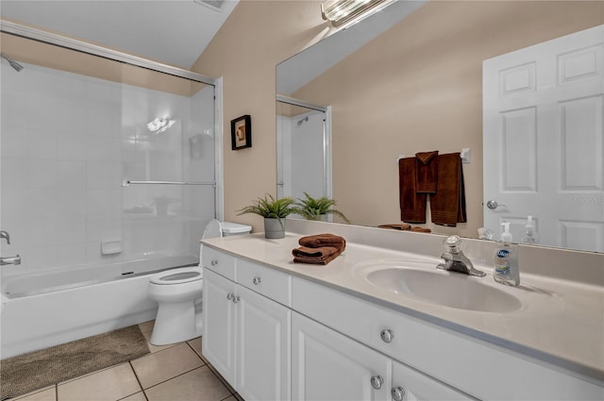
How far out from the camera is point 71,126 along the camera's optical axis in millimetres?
2723

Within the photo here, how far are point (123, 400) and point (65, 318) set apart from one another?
917mm

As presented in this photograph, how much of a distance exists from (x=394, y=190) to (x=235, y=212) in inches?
63.5

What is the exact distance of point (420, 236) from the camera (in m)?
1.27

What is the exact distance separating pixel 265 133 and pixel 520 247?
1705mm

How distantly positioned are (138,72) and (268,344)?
2657 millimetres

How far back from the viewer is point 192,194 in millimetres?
2994

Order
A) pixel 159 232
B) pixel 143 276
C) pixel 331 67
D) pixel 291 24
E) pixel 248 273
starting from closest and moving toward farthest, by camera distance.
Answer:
pixel 248 273
pixel 331 67
pixel 291 24
pixel 143 276
pixel 159 232

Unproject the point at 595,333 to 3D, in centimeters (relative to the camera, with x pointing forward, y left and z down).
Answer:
(58, -58, 26)

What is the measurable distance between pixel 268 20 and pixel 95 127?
194 cm

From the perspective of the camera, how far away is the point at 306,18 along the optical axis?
6.09ft

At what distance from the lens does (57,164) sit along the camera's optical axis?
267 cm

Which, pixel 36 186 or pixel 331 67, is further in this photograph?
pixel 36 186

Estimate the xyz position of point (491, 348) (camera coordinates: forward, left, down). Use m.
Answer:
(0.59, -0.38, 0.30)

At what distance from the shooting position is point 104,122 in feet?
9.25

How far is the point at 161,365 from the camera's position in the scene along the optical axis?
71.7 inches

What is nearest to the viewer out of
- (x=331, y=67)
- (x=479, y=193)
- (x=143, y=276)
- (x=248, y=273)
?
(x=479, y=193)

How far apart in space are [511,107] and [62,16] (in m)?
3.44

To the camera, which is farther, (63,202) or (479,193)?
(63,202)

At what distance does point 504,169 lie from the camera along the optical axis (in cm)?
103

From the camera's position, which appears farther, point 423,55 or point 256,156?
point 256,156

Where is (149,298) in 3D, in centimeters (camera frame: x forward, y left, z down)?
(225, 117, 75)

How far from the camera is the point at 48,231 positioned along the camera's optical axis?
8.62ft
